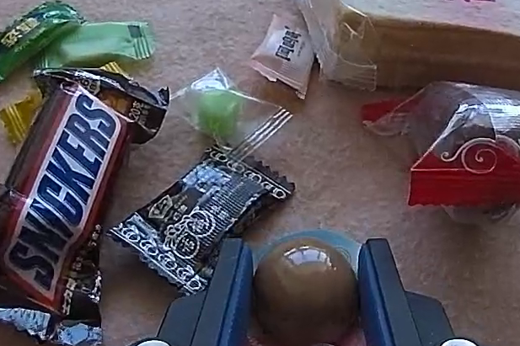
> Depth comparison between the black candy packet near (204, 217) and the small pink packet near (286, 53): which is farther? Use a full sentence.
Looking at the black candy packet near (204, 217) and the small pink packet near (286, 53), the one further back is the small pink packet.
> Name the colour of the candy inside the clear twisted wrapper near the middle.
Light green
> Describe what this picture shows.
A gripper's jaws are around a shiny brown ball-like object, with assorted wrapped candies and snacks, including a Snickers bar, spread on a light brownish surface.
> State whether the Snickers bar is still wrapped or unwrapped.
The Snickers bar is still in its wrapper.
